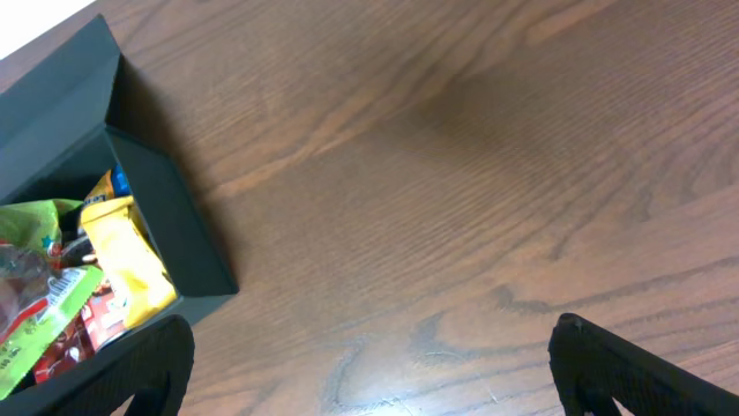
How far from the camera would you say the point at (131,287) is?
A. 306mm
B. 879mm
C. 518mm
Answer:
A
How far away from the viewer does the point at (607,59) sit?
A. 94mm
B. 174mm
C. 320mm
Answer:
C
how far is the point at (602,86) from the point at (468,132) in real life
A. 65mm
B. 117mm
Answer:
B
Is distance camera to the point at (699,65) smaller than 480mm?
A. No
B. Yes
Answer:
B
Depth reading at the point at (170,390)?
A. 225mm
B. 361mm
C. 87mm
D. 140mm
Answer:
C
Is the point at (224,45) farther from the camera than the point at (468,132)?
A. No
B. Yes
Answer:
B
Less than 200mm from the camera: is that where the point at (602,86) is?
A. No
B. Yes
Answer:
A
